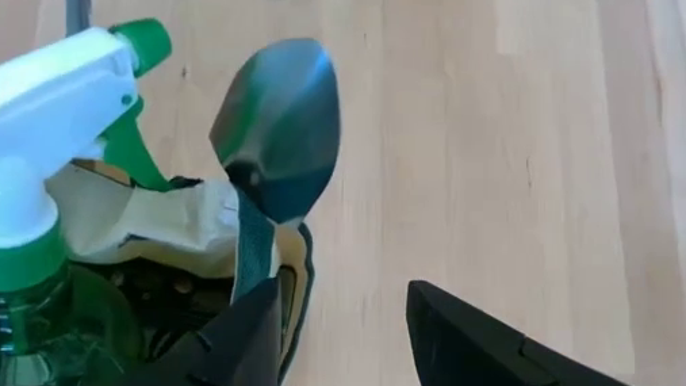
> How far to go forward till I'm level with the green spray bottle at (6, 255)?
0.6 inches
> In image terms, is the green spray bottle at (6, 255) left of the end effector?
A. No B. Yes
B.
